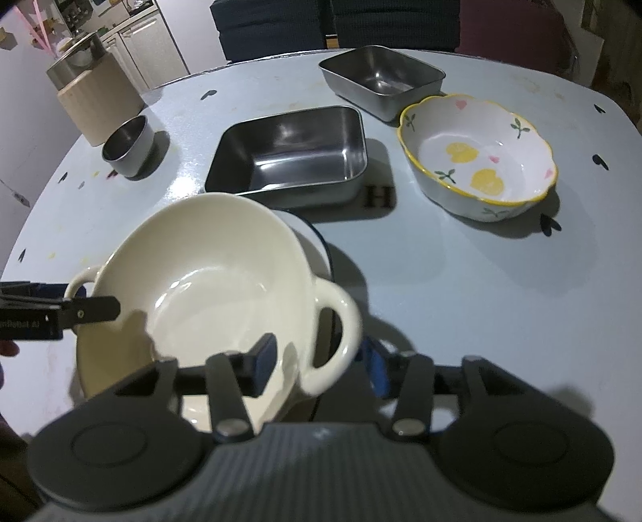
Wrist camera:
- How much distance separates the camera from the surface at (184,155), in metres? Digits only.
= 0.338
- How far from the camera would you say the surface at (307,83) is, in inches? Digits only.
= 14.5
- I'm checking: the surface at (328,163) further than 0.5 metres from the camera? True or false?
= False
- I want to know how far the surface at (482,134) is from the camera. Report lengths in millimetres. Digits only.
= 248
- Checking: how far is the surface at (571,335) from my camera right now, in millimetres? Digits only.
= 167
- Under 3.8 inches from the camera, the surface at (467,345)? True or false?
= False
